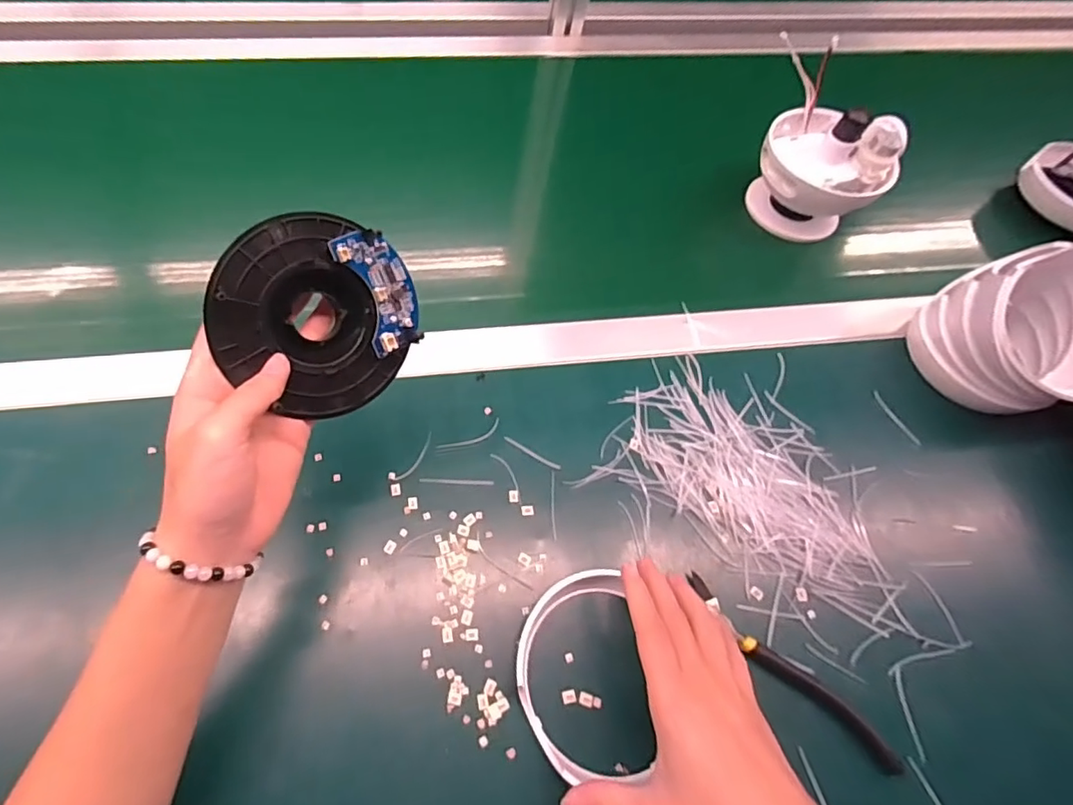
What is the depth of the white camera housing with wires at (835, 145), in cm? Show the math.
Edge pixels: (836, 36), (788, 241)
Physical size ≈ 20.6 cm
Size in the image = √((836 - 788)² + (241 - 36)²) = 211 px
Focal length ≈ 550 px
Depth = focal length · physical size / size in the image = 550 · 20.6 / 211 = 53.7 cm
